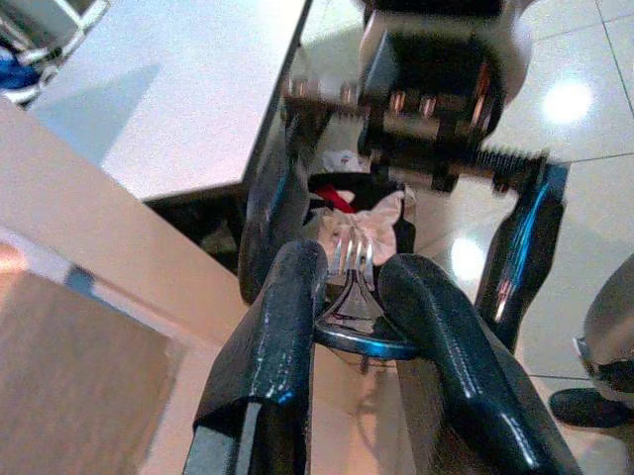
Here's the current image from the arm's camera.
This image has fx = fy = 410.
| farther target (the point at column 275, row 336, the point at column 538, row 194) | The point at column 538, row 194. |
| depth at the point at column 400, row 92 | 13.9 cm. |
| the point at column 171, row 68 depth value | 61.5 cm. |
| measured depth of the point at column 509, row 221 | 13.0 cm. |
| Euclidean the point at column 509, row 221–the point at column 400, row 92 | 5.7 cm. |
